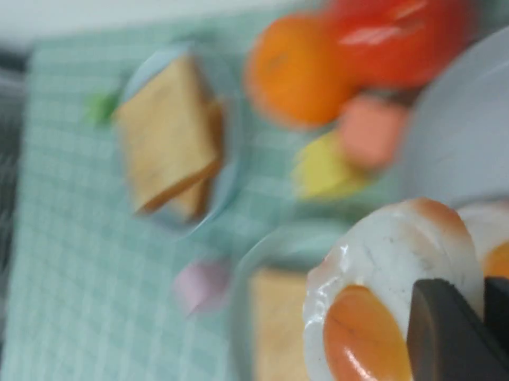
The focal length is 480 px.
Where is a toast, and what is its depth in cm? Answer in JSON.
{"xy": [169, 150], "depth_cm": 42.0}
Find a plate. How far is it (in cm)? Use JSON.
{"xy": [211, 64], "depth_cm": 41.6}
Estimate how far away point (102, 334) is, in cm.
56.8
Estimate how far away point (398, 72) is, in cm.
26.2
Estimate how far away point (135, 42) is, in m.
0.521
